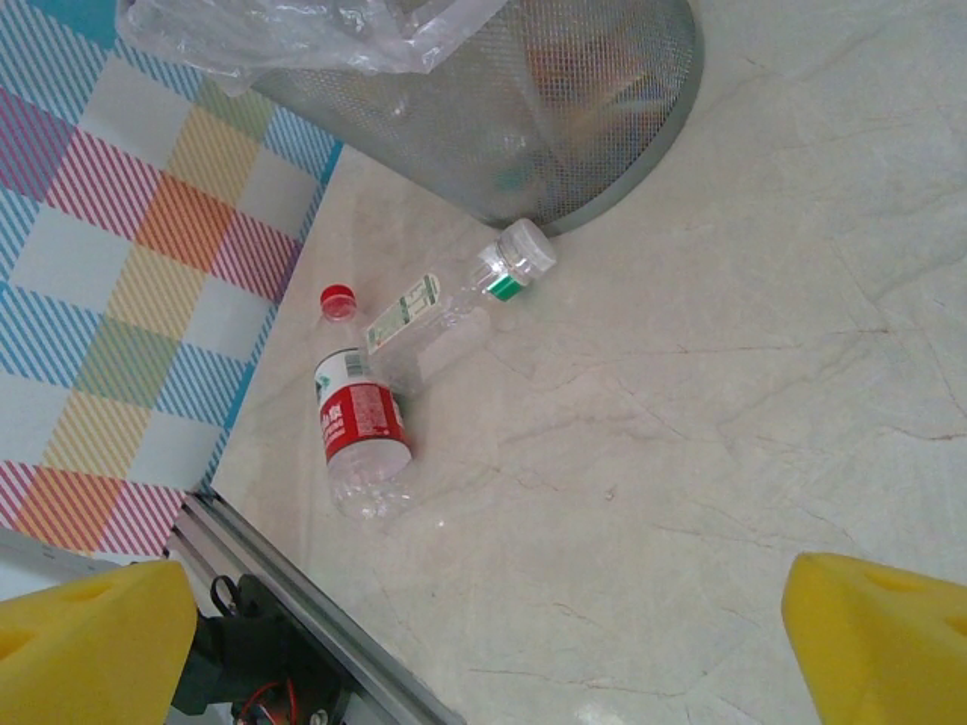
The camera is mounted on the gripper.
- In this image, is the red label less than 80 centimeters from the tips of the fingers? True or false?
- True.
